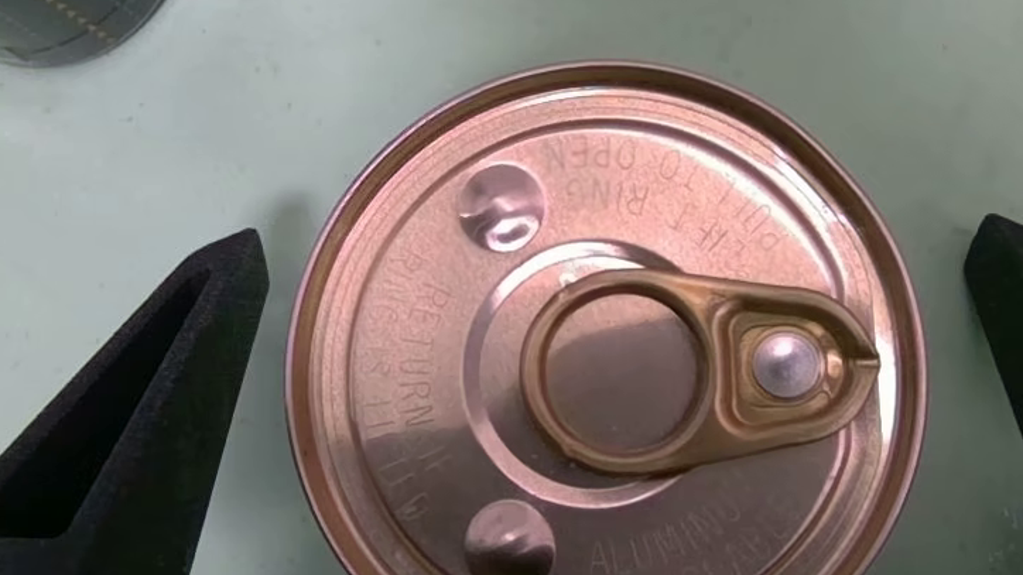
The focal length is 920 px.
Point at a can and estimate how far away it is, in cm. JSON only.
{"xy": [611, 358], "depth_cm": 9.0}
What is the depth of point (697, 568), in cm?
10.0
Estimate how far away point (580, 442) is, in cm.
9.0
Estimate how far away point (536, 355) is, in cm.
9.0
